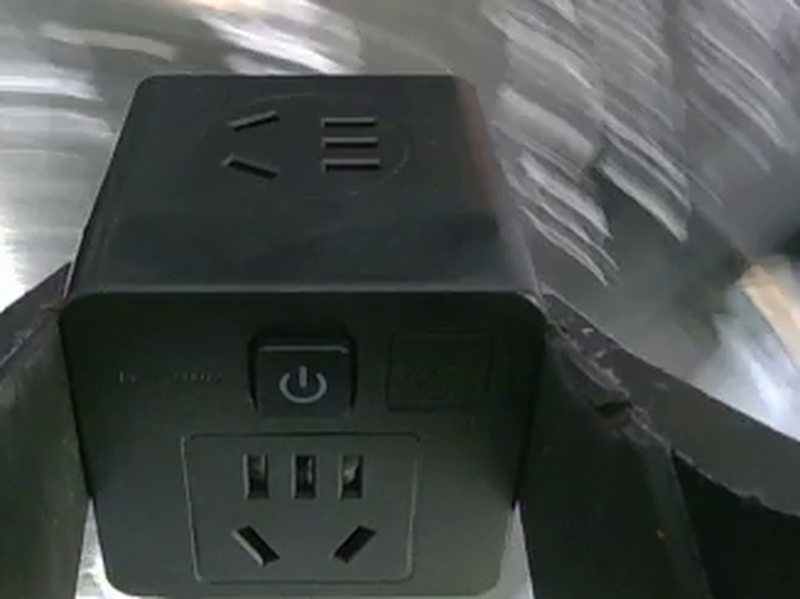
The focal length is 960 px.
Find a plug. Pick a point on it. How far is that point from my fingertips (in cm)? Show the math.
Where the fingertips would meet: at (310, 290), depth ≈ 14.9 cm
Plug: at (305, 315), depth ≈ 11.3 cm
Ahead = object depth - fingertip depth = 11.3 - 14.9 = -3.6 cm
Right of the fingertips ≈ 0.0 cm
Down from the fingertips ≈ -0.2 cm
Straight-line distance = √(ahead² + right² + down²) = √((-3.6)² + 0.0² + (-0.2)²) = 3.6 cm
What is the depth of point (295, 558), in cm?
13.1
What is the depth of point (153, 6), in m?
0.303
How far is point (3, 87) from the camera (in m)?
0.278
